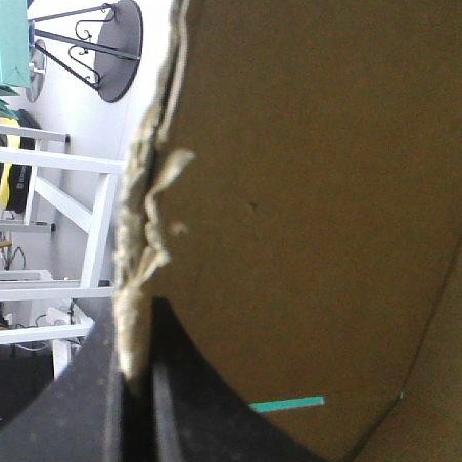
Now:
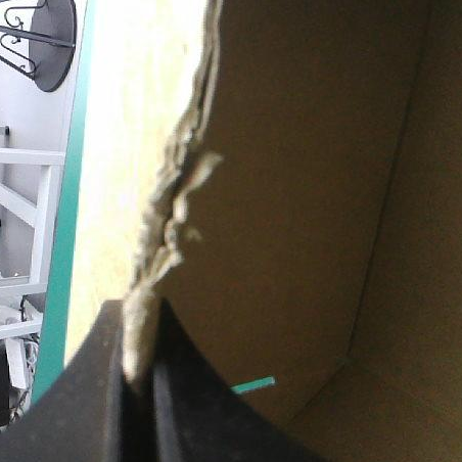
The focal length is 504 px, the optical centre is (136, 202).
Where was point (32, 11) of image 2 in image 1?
[100, 25]
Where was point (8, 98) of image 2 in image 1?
[71, 107]
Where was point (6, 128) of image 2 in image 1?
[67, 136]
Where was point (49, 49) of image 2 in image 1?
[114, 61]
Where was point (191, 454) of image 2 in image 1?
on the gripper
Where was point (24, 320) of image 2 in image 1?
[72, 323]
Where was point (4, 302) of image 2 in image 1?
[54, 304]
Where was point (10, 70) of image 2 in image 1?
[76, 80]
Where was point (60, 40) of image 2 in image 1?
[126, 53]
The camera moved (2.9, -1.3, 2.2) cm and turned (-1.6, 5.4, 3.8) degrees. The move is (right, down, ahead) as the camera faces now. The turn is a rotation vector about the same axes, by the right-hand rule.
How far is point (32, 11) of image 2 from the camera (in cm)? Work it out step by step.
Same point in image 1: (100, 25)
Lens distortion: small
Without the rotation = (100, 25) rotated by (1.6, -5.4, -3.8) degrees = (39, 11)
Parallax in x = 39 - 32 = 7 px, too small to triangulate
Depth by eye ≈ 272.6 cm
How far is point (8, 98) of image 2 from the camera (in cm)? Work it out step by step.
Same point in image 1: (71, 107)
Lens distortion: small
Without the rotation = (71, 107) rotated by (1.6, -5.4, -3.8) degrees = (15, 97)
Parallax in x = 15 - 8 = 7 px, too small to triangulate
Depth by eye ≈ 307.4 cm
